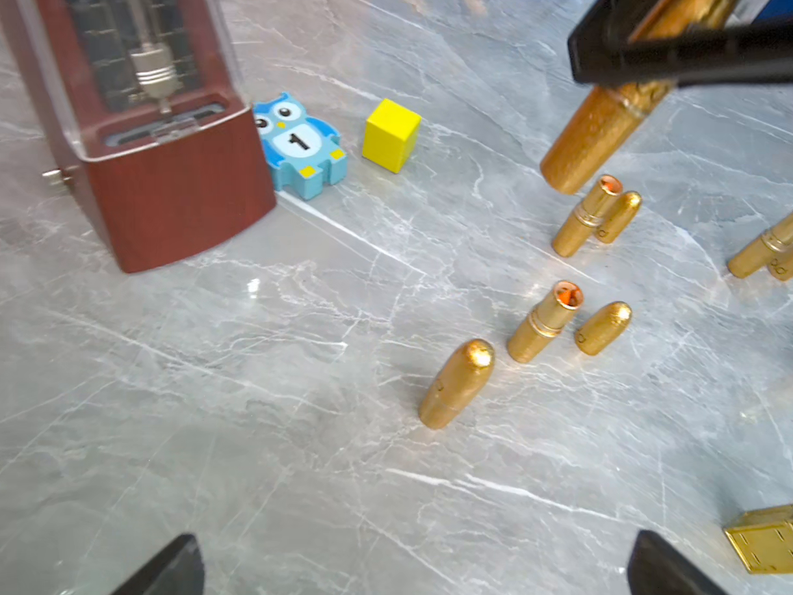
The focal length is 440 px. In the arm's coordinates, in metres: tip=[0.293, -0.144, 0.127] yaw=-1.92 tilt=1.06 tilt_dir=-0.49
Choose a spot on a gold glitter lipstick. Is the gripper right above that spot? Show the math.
Gold glitter lipstick: at (600, 133)
Going straight down, the gripper lands at: (355, 582)
Error right in the picture ~ 0.052 m
Error up in the picture ~ 0.111 m
Picture right, in the arm's axes = (cos(yaw), sin(yaw)) = (cos(-1.92), sin(-1.92)) = (-0.342, -0.940)
Picture up, in the arm's axes = (-sin(yaw), cos(yaw)) = (0.940, -0.342)
Move = error right * picture right + error up * picture up = 0.052 * (-0.342, -0.940) + 0.111 * (0.940, -0.342) = (0.087, -0.087) m
New position = tip + move = (0.293, -0.144) + (0.087, -0.087) = (0.380, -0.231) m
Length of the move = sqrt(0.087**2 + (-0.087)**2) = 0.123 m
Lined up (within 0.02 m)? 0.123 >= 0.02, so no
